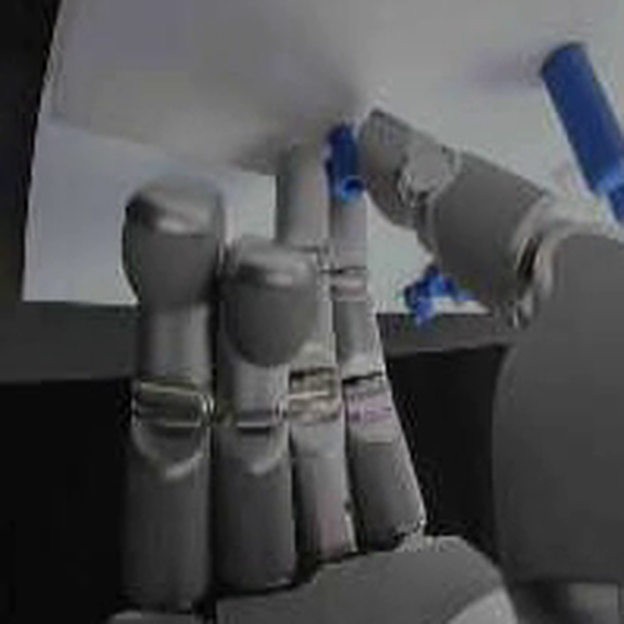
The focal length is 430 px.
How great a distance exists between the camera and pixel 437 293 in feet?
0.89

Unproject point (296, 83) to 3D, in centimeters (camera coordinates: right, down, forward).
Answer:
(-0.6, -4.9, 10.8)

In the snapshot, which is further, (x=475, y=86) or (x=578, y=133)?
(x=475, y=86)

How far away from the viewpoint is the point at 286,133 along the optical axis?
0.403 feet

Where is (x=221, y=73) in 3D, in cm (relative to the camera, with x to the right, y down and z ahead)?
(-2.5, -4.7, 10.0)

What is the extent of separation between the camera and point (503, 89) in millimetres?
124

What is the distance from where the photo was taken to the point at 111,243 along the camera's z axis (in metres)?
0.17

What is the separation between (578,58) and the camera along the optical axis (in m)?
0.10

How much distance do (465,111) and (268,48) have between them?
0.232 feet

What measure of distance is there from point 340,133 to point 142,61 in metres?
0.06

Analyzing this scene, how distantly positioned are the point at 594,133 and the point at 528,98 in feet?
0.14

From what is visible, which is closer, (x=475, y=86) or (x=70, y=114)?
(x=70, y=114)

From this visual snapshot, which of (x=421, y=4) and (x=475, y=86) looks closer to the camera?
(x=421, y=4)

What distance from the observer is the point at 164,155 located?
133 millimetres

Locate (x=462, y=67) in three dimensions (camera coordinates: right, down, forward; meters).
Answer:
(0.043, -0.060, 0.113)

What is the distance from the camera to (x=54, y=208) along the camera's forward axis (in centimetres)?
13.8

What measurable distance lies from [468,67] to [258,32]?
0.06 metres

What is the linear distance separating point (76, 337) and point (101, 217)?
5.23 inches

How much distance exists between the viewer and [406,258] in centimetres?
24.5

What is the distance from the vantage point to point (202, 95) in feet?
0.34
